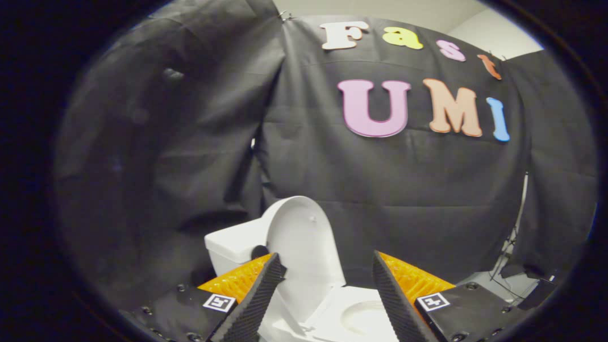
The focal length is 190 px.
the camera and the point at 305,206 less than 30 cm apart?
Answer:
nope
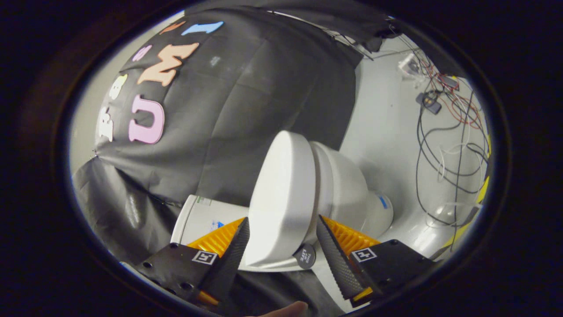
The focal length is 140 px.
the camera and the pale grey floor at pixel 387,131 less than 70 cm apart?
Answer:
yep
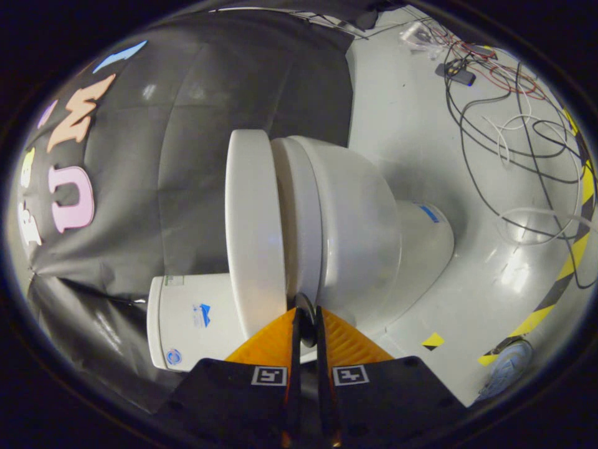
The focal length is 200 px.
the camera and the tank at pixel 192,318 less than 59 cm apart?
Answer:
yep
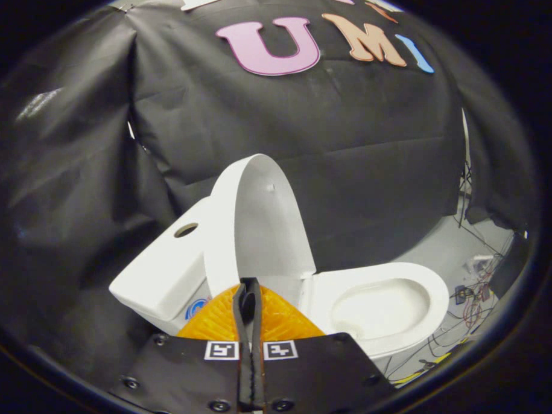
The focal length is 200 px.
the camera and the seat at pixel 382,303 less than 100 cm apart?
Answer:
yep
